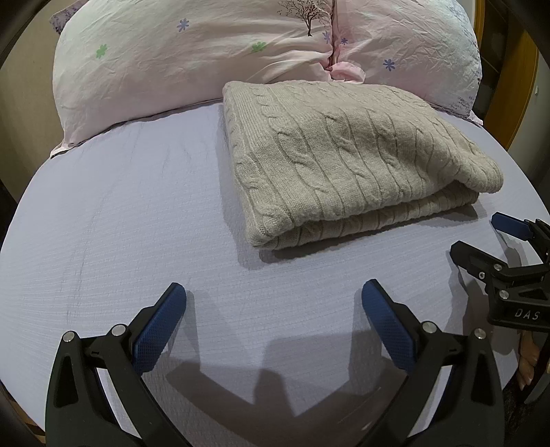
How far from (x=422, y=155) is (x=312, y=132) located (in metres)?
0.078

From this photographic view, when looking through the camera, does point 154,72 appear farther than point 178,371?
Yes

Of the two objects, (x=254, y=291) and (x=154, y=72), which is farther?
(x=154, y=72)

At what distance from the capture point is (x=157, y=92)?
226 mm

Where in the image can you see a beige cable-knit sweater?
(347, 158)

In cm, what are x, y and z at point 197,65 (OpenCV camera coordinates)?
(-10.1, -22.1, 21.5)

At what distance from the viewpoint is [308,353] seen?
8.6 cm

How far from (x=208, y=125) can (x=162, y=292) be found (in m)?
0.186

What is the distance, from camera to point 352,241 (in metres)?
0.123

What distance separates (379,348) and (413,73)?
18.01 inches

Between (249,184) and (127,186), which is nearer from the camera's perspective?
(249,184)

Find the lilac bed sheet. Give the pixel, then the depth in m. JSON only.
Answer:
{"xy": [120, 223], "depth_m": 0.132}

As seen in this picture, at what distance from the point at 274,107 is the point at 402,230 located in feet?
0.384

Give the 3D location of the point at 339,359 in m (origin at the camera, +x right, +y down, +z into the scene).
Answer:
(0.032, 0.062, 0.083)

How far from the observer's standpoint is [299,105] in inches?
4.53

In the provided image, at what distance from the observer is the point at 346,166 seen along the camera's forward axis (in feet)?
0.346

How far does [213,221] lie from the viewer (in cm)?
13.3

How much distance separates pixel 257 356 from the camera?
86 millimetres

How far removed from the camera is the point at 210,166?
16.6cm
